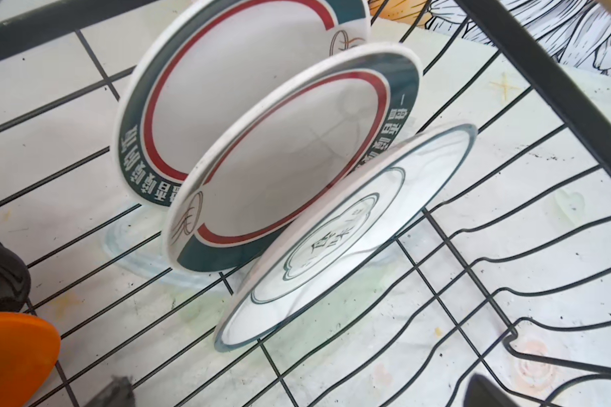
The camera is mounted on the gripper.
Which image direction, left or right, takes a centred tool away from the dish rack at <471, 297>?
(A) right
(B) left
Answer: (B)
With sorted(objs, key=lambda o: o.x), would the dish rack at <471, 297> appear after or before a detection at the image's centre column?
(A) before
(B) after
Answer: (B)
